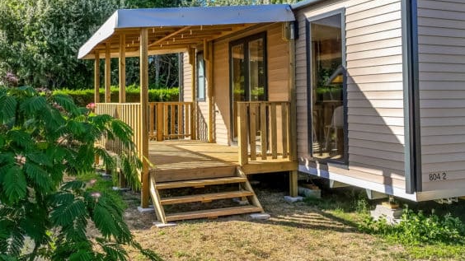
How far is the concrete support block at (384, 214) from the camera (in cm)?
497.3
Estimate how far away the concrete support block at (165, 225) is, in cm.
503.7
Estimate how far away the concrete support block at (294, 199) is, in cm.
619.9
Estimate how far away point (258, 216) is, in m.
5.332
